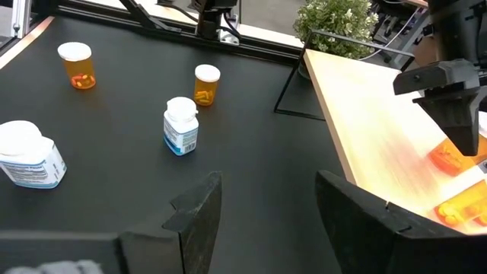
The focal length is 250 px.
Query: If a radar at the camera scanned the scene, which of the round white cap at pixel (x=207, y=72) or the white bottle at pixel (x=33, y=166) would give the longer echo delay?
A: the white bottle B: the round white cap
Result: B
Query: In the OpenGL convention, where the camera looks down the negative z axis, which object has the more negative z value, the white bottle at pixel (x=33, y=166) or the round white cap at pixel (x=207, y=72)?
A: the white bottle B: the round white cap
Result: B
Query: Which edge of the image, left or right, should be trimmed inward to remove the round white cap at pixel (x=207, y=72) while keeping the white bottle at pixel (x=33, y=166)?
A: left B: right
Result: B
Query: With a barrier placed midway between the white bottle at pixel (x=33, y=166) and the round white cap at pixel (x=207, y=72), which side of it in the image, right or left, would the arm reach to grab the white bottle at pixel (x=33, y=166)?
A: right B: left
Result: B
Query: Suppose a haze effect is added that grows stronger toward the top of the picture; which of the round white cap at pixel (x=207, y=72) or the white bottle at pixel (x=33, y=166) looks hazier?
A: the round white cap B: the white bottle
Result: A
